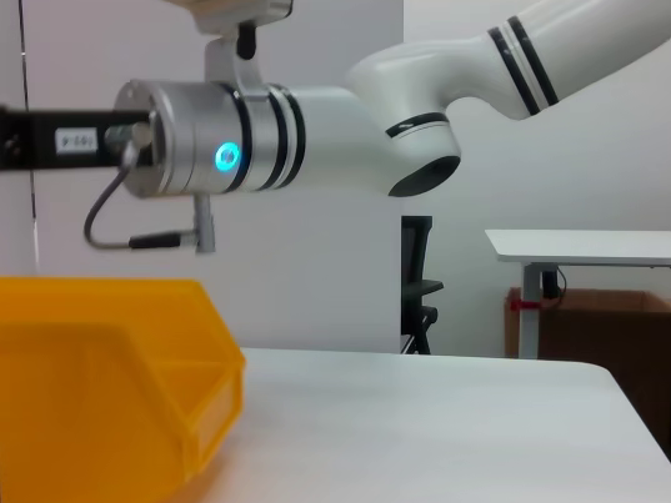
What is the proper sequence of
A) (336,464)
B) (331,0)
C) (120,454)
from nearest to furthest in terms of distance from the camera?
(120,454)
(336,464)
(331,0)

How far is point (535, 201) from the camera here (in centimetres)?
257.4

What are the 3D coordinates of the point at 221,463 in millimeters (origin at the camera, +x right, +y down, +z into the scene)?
(-78, 147, 523)

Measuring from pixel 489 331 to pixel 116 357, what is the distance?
2339 millimetres

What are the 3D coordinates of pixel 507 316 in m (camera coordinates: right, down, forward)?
(0.572, 0.216, 2.540)

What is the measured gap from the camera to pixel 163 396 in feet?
1.382

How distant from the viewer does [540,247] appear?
2041 mm

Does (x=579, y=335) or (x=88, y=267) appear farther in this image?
(x=579, y=335)

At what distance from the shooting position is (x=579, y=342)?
230.8 cm

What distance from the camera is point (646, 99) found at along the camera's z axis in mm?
2508

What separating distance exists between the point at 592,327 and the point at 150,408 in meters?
2.069

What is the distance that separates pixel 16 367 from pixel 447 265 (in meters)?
2.276

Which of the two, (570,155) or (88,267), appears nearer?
(88,267)

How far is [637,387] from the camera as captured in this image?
231.1 centimetres

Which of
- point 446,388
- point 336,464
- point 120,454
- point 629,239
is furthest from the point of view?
point 629,239

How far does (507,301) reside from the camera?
2.554 m

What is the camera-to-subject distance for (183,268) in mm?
842

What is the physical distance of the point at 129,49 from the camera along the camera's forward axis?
0.813 meters

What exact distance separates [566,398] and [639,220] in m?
2.089

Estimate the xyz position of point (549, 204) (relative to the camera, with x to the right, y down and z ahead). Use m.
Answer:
(0.713, -0.159, 2.572)

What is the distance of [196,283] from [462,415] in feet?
0.781

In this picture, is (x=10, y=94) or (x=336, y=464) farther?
(x=10, y=94)

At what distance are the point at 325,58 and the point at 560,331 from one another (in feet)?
5.642
